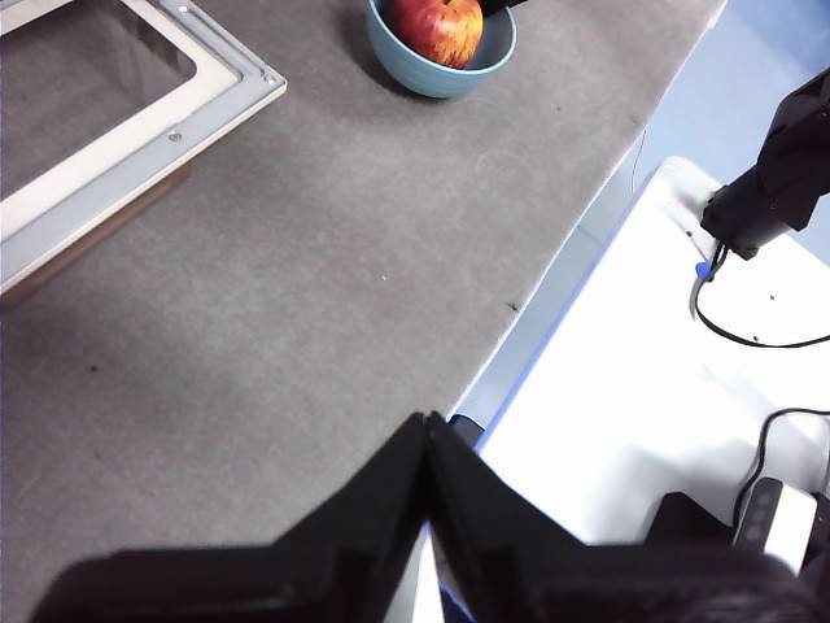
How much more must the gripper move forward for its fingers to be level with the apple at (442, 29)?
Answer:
To be level with the apple at (442, 29), the gripper must still advance 38 cm.
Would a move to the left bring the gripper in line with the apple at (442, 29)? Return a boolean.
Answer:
False
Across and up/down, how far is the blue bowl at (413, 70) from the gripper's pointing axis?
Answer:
To line the gripper up with the blue bowl at (413, 70) in its own frame, it should move 1 cm left and 9 cm up.
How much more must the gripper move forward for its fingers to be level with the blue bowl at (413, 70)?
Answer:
In the pointing direction, the distance still to close between the jaws and the blue bowl at (413, 70) is 37 cm.
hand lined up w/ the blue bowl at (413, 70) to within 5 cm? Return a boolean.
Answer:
False
